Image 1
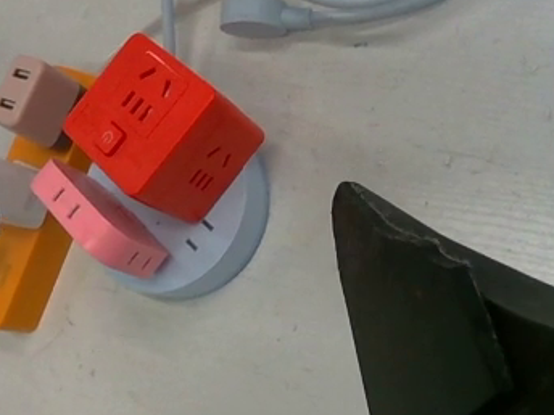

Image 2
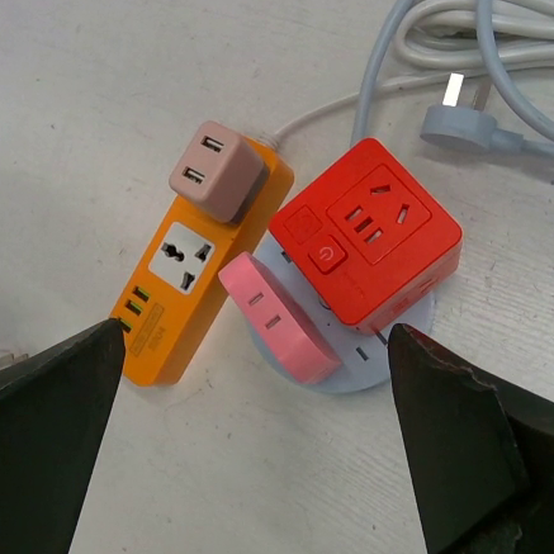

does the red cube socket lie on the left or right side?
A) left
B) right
B
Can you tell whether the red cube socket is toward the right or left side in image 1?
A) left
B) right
A
